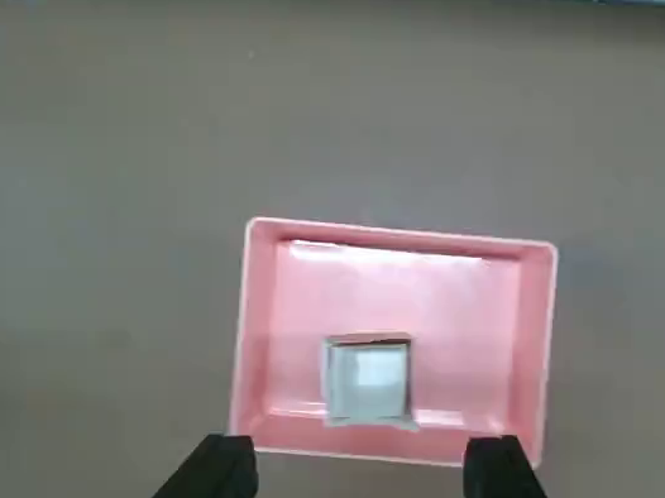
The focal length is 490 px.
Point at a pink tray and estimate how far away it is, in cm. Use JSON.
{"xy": [266, 353], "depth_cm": 58.9}
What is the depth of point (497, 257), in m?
0.600
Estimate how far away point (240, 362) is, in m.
0.505
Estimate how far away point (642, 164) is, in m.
0.604
